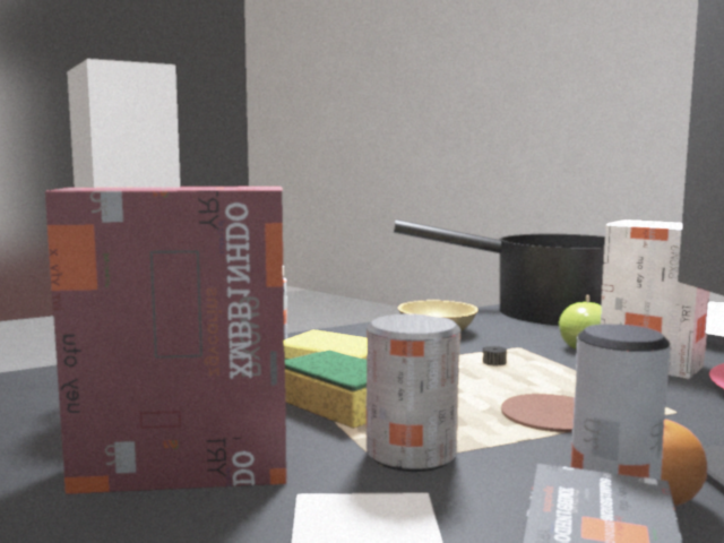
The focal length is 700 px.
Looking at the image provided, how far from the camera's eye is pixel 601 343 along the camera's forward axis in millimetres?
417

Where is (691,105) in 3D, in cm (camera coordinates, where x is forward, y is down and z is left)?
(68.0, -15.9, -31.7)

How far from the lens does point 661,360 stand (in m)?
0.412

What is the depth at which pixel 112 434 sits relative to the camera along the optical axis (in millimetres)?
500

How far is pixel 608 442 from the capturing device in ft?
1.378

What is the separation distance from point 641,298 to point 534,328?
8.93 inches

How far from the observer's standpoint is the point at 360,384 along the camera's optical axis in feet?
2.055

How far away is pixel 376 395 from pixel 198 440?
0.137 metres

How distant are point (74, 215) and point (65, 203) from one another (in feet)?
0.033

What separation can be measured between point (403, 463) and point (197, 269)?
21.4cm

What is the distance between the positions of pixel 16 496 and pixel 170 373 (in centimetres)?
14.2

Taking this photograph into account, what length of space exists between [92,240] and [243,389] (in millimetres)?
149

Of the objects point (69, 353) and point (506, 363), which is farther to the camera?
point (506, 363)

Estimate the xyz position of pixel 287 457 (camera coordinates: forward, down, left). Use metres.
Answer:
(0.568, 0.151, 0.060)

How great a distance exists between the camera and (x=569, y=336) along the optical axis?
2.865 feet

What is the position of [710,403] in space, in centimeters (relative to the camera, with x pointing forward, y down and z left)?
(70.2, 13.1, -34.6)

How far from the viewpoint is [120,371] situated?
1.619ft

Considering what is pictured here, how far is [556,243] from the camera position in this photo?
1.193 metres

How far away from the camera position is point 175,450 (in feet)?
1.664
